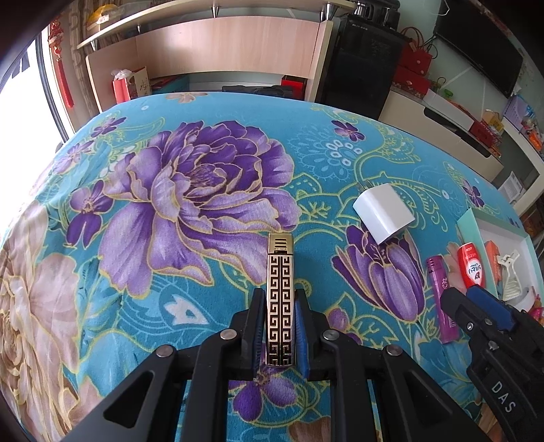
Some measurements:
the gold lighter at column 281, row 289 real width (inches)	0.6
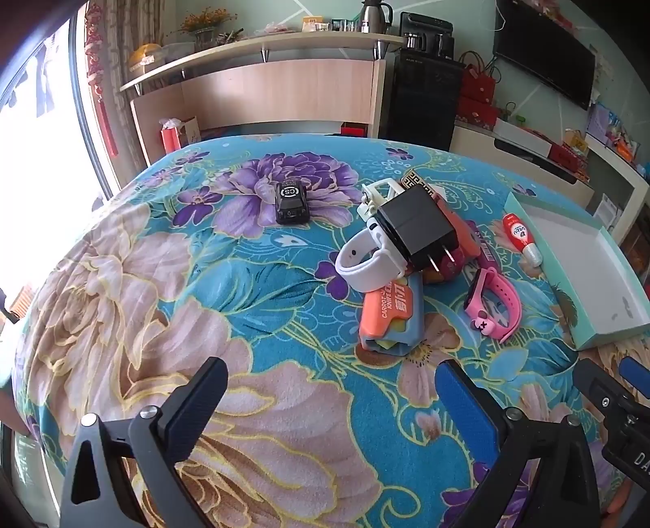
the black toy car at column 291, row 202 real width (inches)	1.2
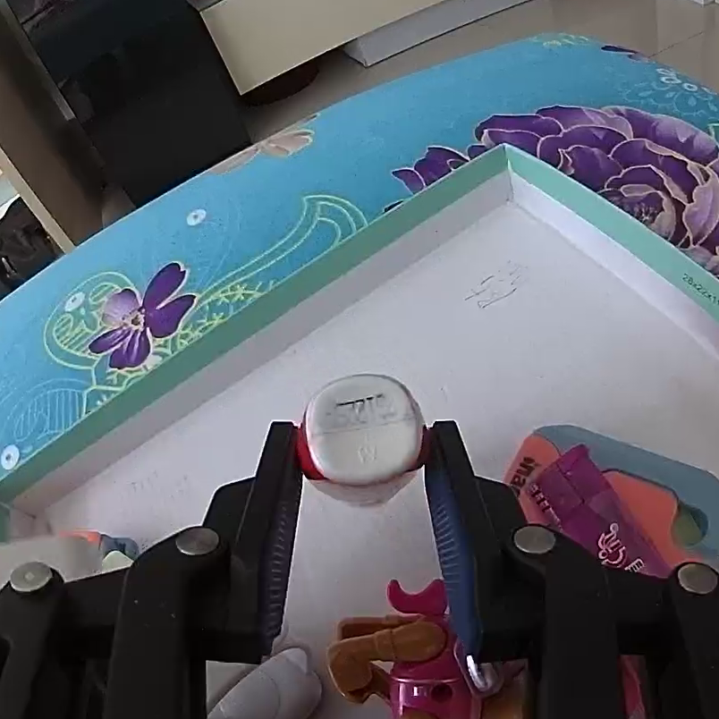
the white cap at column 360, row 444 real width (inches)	0.9
